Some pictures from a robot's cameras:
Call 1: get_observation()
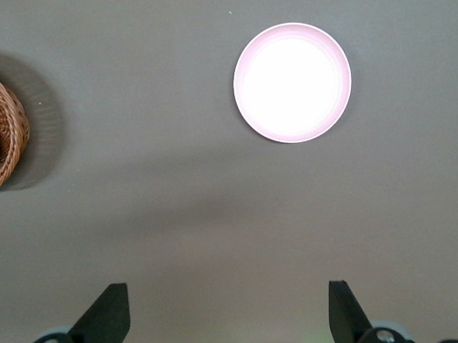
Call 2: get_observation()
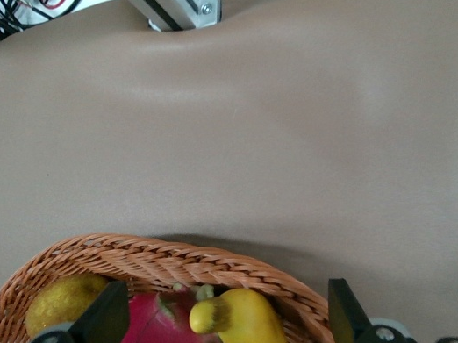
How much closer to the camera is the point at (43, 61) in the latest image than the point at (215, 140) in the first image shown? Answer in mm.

189

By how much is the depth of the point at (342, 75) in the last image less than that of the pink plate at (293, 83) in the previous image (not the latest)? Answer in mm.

284

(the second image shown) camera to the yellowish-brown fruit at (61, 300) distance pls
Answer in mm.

276

